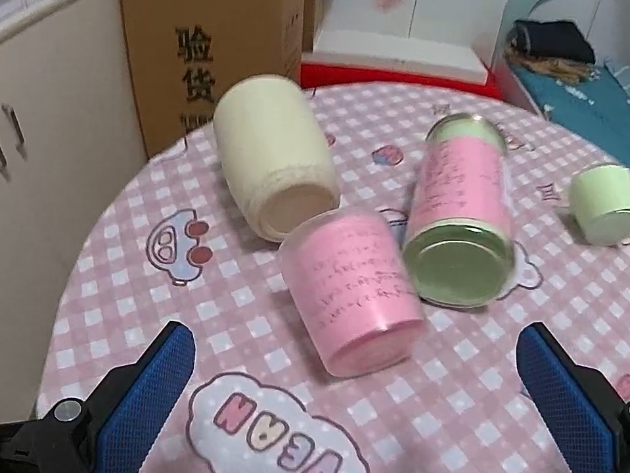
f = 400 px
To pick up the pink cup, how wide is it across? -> approximately 5.6 cm
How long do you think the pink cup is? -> approximately 8.5 cm
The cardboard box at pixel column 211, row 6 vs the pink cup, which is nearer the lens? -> the pink cup
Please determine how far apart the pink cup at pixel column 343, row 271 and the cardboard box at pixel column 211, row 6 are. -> approximately 89.7 cm
